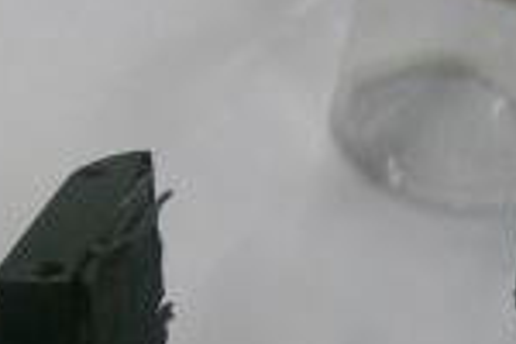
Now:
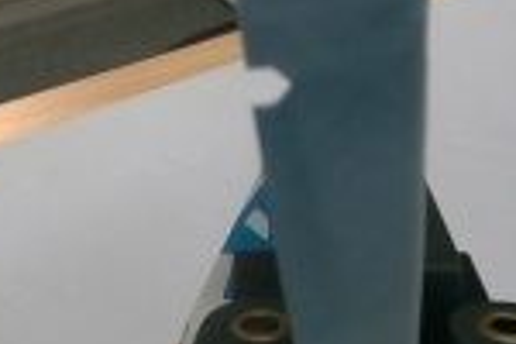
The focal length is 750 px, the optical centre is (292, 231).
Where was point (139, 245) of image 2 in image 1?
out of view
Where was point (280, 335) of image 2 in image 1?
on the gripper
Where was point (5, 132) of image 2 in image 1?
out of view
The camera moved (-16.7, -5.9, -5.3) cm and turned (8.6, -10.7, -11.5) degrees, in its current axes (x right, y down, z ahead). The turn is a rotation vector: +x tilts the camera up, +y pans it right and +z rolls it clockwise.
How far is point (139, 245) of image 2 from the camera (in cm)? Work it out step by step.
Match in image 1: out of view, so can't triangulate
Depth by eye ≈ 30.6 cm
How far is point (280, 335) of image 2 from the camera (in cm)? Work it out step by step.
Match in image 1: it moves with the camera, so can't triangulate
Depth by eye ≈ 8.0 cm
